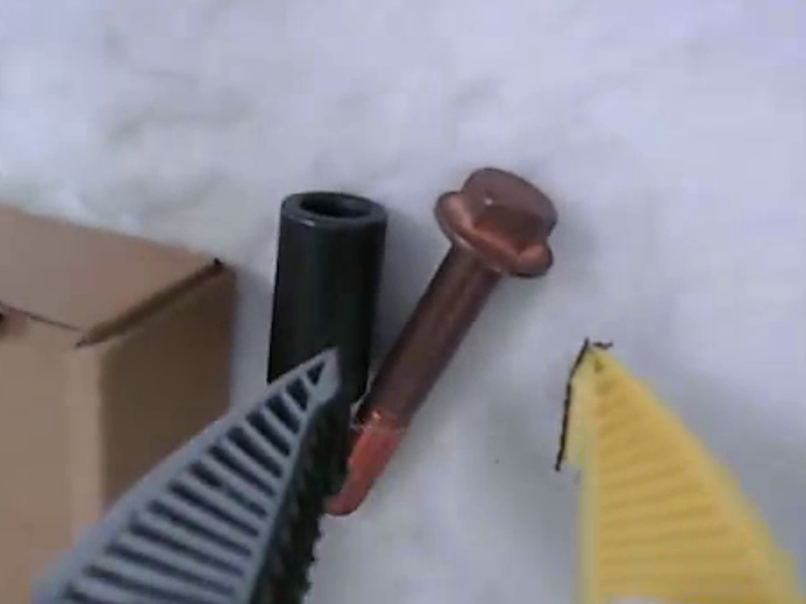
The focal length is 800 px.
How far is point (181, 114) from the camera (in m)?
0.15
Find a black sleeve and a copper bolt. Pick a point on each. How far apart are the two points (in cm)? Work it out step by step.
Black sleeve: pixel (331, 276), depth ≈ 14.7 cm
Copper bolt: pixel (457, 306), depth ≈ 14.9 cm
Difference across the image ≈ 2.4 cm
Depth difference = 14.9 - 14.7 = 0.2 cm
Distance = √(difference across the image² + depth difference²) = √(2.4² + 0.2²) = 2.4 cm
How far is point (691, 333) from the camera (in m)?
0.15
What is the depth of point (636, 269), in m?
0.15
